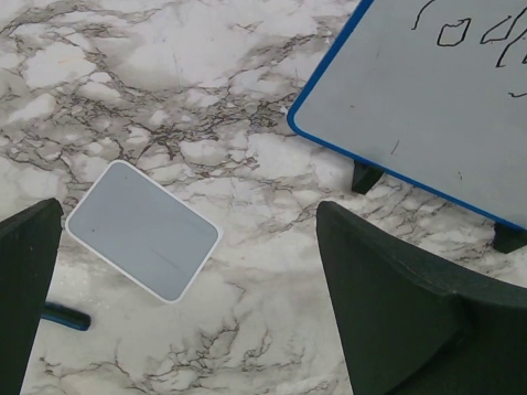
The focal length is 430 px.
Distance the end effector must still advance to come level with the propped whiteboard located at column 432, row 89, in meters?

I'd say 0.14 m.

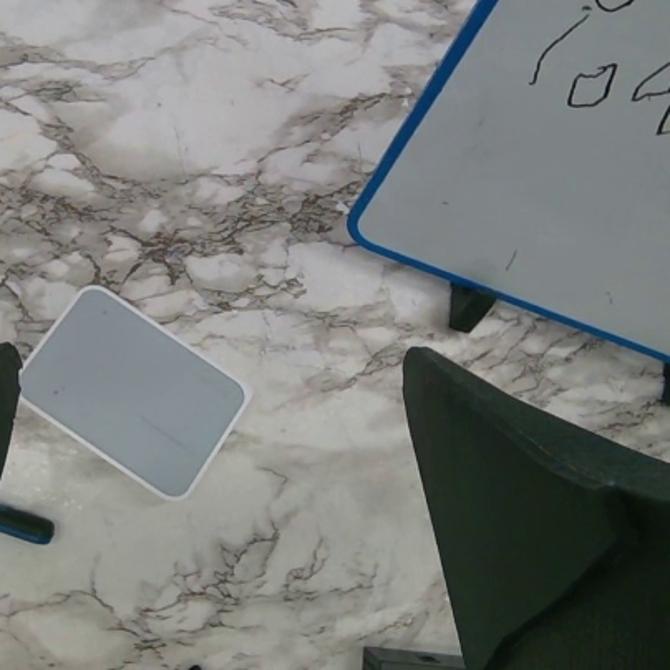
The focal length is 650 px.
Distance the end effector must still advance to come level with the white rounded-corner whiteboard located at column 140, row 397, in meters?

I'd say 0.08 m.

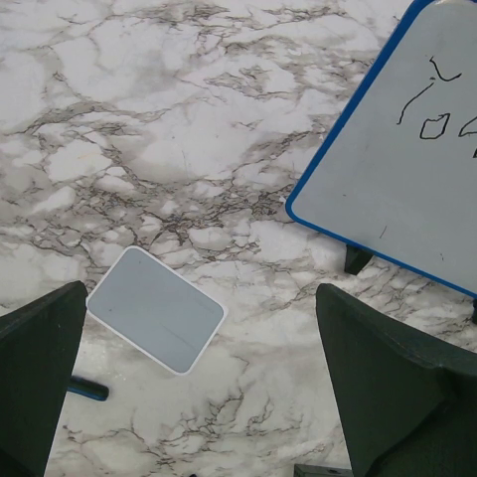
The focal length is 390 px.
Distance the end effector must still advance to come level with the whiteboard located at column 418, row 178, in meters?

I'd say 0.14 m.

